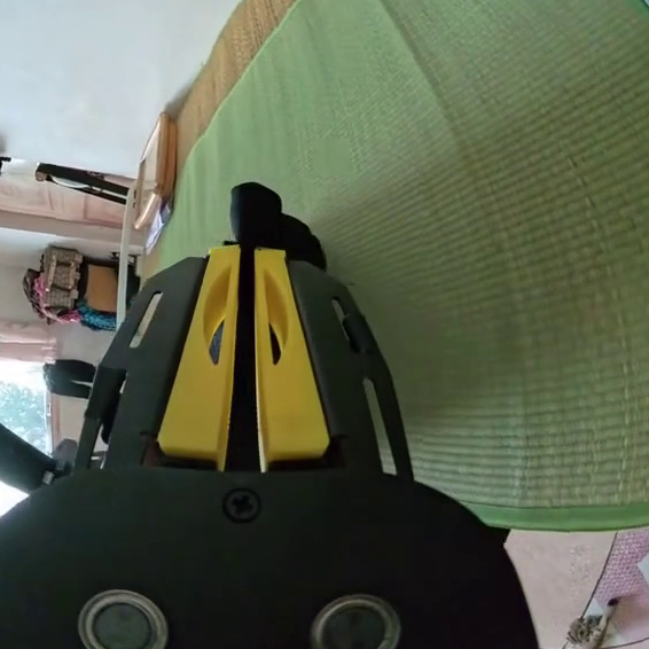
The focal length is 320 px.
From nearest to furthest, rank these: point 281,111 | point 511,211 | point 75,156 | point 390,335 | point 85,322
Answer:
point 511,211, point 390,335, point 281,111, point 75,156, point 85,322

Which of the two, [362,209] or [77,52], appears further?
[77,52]

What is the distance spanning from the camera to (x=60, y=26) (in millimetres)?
554

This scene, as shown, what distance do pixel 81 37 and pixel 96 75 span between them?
22.4 cm

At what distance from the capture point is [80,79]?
845 mm

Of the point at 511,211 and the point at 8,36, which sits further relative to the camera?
the point at 8,36

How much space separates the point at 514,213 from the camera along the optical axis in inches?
12.19

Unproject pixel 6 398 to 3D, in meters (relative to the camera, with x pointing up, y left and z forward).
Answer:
(-1.303, 4.176, 2.977)

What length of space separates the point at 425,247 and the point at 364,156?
18.3cm

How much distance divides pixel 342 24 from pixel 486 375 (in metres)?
0.633

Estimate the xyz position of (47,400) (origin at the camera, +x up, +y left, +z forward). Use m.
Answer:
(-1.268, 3.654, 3.333)

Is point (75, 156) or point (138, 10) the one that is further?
point (75, 156)

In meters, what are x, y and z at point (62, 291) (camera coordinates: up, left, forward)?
(0.228, 2.696, 2.614)

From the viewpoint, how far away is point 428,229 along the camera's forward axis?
15.40 inches

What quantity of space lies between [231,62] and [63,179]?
157.3cm

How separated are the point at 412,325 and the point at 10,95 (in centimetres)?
187.9

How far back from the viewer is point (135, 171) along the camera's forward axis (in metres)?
1.677

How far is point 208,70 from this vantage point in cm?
94.3

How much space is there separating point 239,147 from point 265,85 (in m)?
0.186

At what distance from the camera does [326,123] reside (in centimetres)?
51.3

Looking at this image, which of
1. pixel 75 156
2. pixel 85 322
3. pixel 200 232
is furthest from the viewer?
pixel 85 322

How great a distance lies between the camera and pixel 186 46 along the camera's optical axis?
34.05 inches

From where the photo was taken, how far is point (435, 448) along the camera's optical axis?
388 mm
